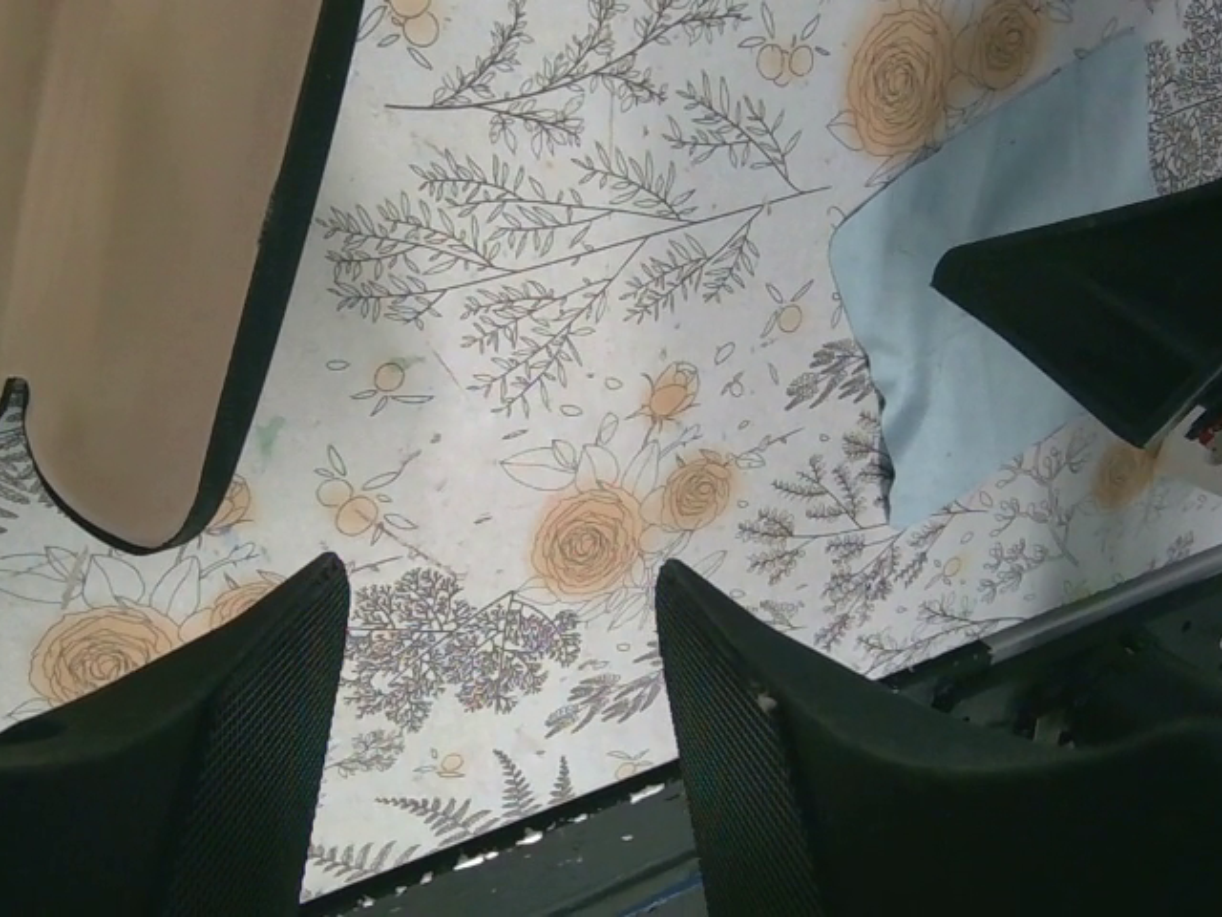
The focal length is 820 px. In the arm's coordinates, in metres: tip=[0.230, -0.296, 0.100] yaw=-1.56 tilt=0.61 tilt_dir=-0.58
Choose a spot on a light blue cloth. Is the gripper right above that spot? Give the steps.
Light blue cloth: at (1043, 163)
Spot straight below the gripper: (384, 419)
Offset right in the image ≈ 0.232 m
Offset up in the image ≈ 0.069 m
Image right, in the arm's axes = (cos(yaw), sin(yaw)) = (cos(-1.56), sin(-1.56)) = (0.011, -1.000)
Image up, in the arm's axes = (-sin(yaw), cos(yaw)) = (1.000, 0.011)
Move = offset right * image right + offset up * image up = 0.232 * (0.011, -1.000) + 0.069 * (1.000, 0.011) = (0.072, -0.231) m
Target = tip + move = (0.230, -0.296) + (0.072, -0.231) = (0.302, -0.527) m
Distance to move = sqrt(0.072^2 + (-0.231)^2) = 0.242 m
Lined up (within 0.02 m)? 0.242 >= 0.02, so no
